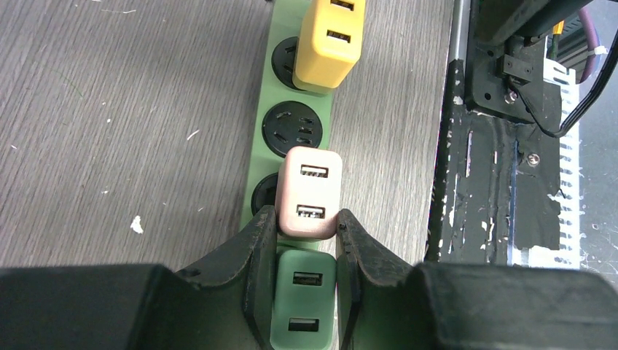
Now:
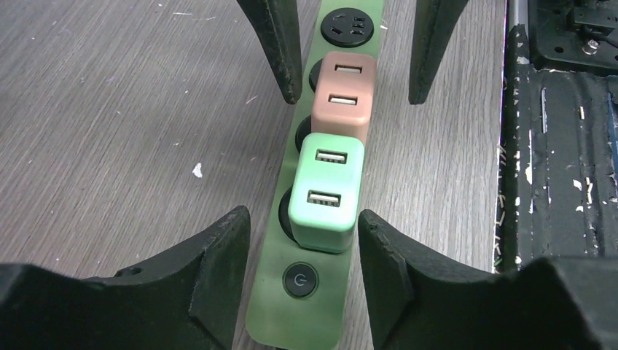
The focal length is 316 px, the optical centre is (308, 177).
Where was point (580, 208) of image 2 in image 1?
[483, 246]
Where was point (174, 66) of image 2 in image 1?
[86, 82]
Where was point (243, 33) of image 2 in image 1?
[175, 39]
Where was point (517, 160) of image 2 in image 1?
[444, 203]
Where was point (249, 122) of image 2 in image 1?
[193, 164]
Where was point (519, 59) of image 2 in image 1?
[455, 99]
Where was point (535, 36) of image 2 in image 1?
[471, 78]
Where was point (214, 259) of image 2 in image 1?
on the gripper
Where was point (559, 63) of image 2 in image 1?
[485, 109]
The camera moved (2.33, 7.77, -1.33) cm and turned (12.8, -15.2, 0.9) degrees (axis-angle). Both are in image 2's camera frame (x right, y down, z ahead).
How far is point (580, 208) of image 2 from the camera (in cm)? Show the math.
Same point in image 1: (483, 246)
Lens distortion: small
Without the rotation = (483, 246) rotated by (-12.8, 15.2, -0.9) degrees = (643, 348)
Shift in y = 348 − 208 = 140 px
Pixels from centre = 348 − 177 = 171 px
Depth = (focal length × move down − pixels from centre × move ahead) / shift = (316 × 7.77 − 171 × (-1.33)) / 140 = (2455.32 − (-227.43)) / 140 = 2682.75 / 140 = 19.2 cm
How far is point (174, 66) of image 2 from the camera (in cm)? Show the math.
Same point in image 1: (86, 82)
Lens distortion: small
Without the rotation = (86, 82) rotated by (-12.8, 15.2, -0.9) degrees = (198, 165)
Shift in y = 165 − 66 = 99 px
Pixels from centre = 165 − 177 = -12 px
Depth = (focal length × move down − pixels from centre × move ahead) / shift = (316 × 7.77 − (-12) × (-1.33)) / 99 = (2455.32 − 15.96) / 99 = 2439.36 / 99 = 24.6 cm
